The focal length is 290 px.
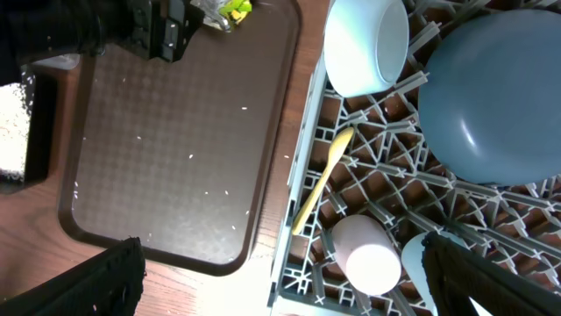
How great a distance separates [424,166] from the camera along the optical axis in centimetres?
38.2

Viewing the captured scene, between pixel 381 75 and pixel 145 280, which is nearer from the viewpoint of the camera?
pixel 381 75

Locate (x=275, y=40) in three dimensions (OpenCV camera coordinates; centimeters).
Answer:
(-0.3, -16.2, 39.8)

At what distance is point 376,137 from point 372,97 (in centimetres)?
5.2

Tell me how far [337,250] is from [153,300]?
0.982 ft

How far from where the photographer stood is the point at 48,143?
1.394ft

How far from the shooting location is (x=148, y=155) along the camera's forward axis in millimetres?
419

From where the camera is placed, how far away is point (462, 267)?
7.1 cm

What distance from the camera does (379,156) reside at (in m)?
0.38

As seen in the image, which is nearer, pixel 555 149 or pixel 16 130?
pixel 555 149

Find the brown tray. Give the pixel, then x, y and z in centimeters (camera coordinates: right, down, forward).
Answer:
[175, 149], at (-14.9, -1.0, 41.6)

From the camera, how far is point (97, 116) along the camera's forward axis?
42.2cm

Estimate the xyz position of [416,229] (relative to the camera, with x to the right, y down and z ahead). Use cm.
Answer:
(18.9, 9.9, 38.4)

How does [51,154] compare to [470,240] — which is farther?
[51,154]

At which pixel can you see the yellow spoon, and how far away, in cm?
(323, 180), 37.3 cm

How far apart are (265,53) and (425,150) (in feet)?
0.84

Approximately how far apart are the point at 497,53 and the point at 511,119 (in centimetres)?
6.8

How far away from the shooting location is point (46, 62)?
0.39 meters

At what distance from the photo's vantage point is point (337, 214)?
1.313 ft
